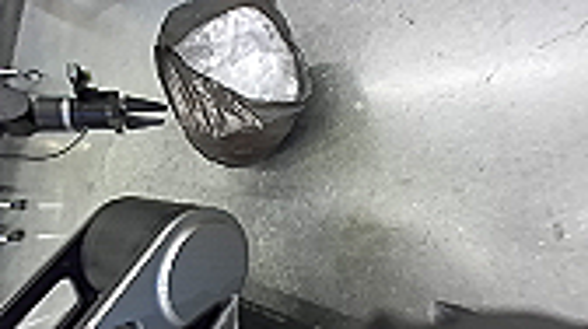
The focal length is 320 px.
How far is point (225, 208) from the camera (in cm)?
79.4
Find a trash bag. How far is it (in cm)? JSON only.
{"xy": [232, 68], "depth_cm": 57.8}
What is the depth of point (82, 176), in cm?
136.2
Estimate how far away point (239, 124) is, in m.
0.530
